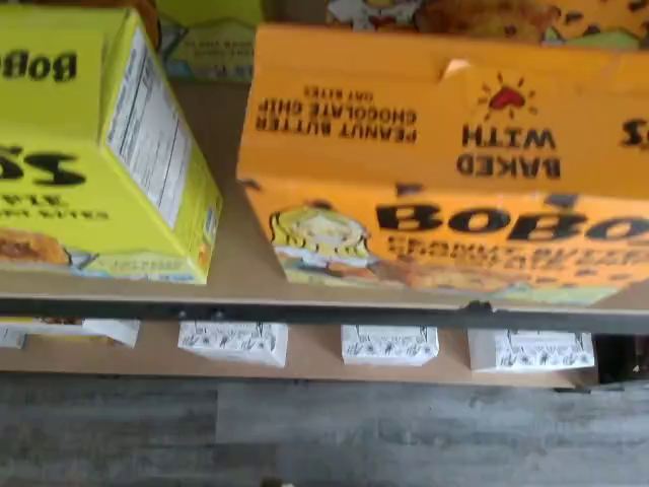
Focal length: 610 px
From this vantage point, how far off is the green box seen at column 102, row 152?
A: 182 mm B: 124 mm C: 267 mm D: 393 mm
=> A
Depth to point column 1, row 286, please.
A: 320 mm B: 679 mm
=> A
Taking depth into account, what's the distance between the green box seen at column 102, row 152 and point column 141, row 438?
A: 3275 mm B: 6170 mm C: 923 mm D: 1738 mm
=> C
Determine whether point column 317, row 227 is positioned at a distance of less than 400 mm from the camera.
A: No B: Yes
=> B
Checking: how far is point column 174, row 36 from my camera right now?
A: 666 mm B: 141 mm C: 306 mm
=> C
